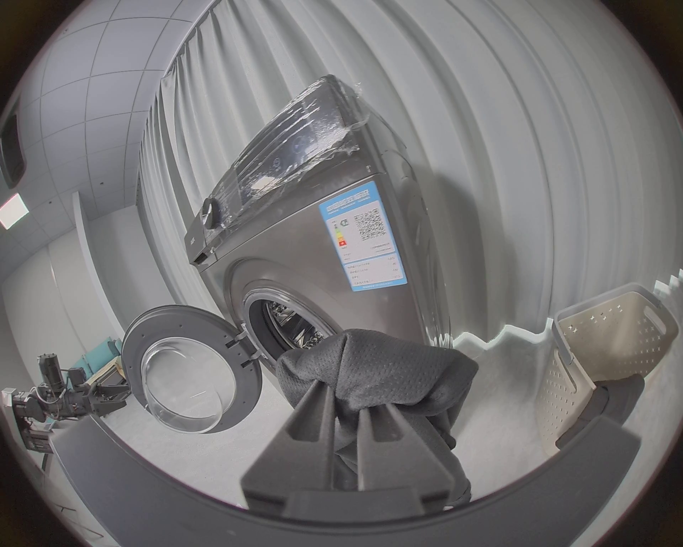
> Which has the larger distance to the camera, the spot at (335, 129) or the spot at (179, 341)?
the spot at (179, 341)
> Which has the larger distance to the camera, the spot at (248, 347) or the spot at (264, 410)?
the spot at (264, 410)
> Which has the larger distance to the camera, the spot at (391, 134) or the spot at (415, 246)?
the spot at (391, 134)
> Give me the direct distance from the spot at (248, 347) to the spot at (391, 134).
roughly 639 mm
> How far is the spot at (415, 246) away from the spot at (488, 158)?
roughly 624 mm
